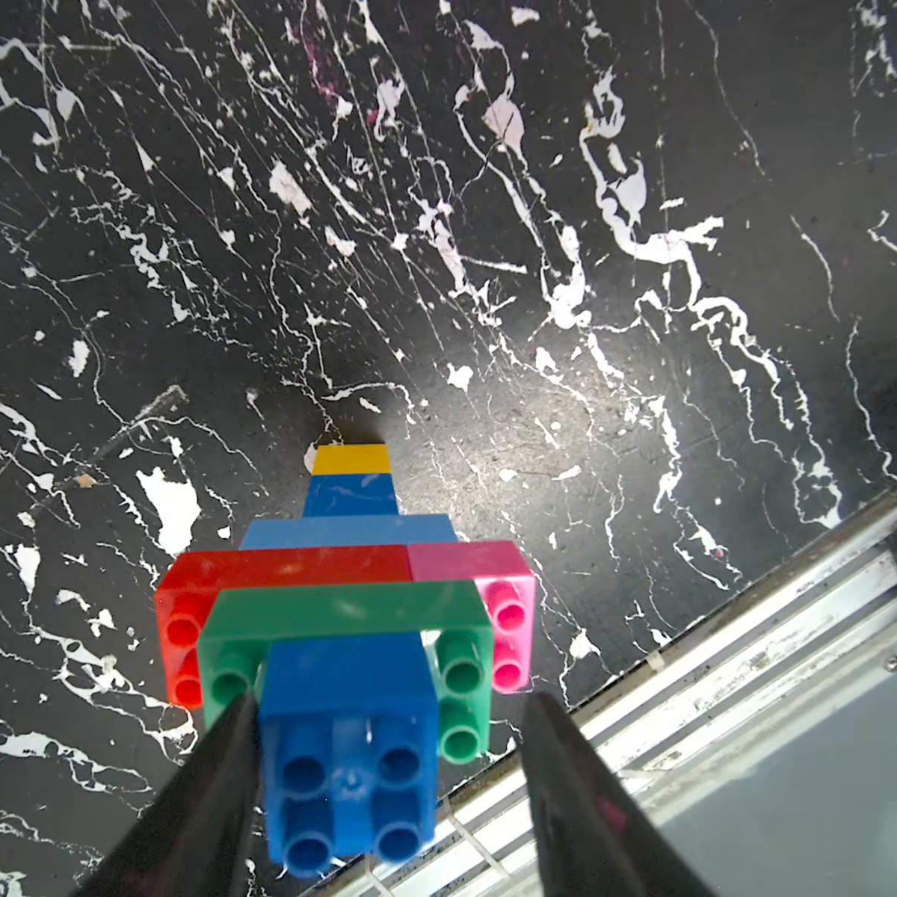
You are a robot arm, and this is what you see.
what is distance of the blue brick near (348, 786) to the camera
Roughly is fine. 9 cm
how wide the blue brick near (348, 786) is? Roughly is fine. 3 cm
